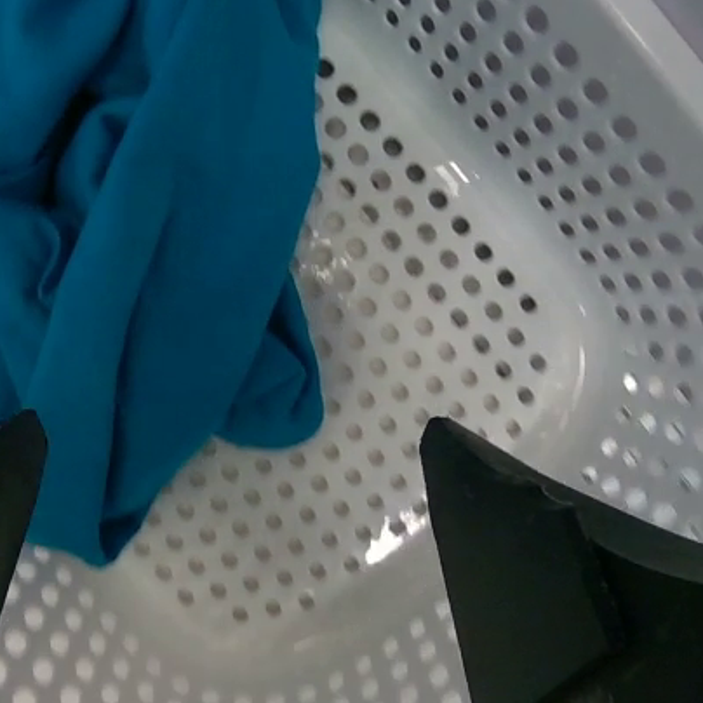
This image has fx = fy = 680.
> To spot the teal cloth @ (53, 126) near the end of an edge-to-edge sweep of the photo, should the sweep begin at the left or right edge?
right
> Placing a thin print of this photo face down on a lightbox and looking down through the paper, which side would the teal cloth @ (53, 126) appear on: right or left?
right
